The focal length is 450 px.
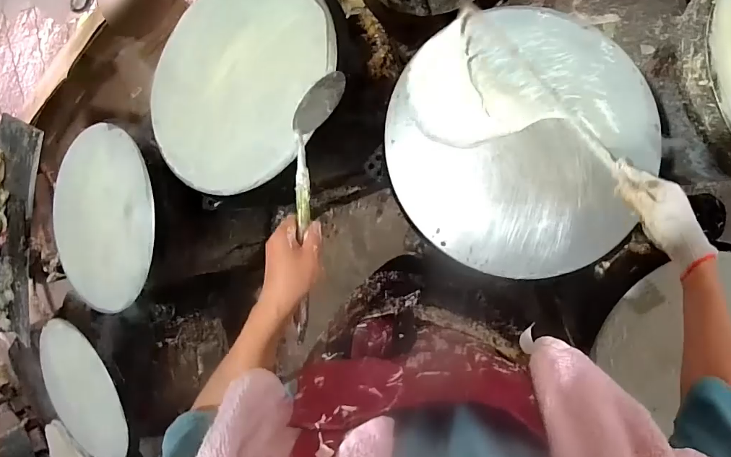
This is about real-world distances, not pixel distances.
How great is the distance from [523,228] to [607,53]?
11.17 inches

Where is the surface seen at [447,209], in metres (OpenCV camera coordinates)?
(0.112, -0.026, 0.603)

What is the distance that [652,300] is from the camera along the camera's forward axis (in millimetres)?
528

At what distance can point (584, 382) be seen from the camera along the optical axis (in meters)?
0.30

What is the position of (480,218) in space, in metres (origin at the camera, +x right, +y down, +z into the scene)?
(0.155, -0.014, 0.590)

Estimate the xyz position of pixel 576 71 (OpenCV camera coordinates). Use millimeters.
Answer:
(281, -223, 536)

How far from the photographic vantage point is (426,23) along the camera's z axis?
46.63 inches

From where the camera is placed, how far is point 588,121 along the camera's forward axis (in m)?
0.54

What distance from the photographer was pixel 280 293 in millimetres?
489

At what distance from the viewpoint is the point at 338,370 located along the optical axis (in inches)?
14.29

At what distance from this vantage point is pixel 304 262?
50.7cm

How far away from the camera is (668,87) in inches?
25.59

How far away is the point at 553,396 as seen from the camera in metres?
0.29
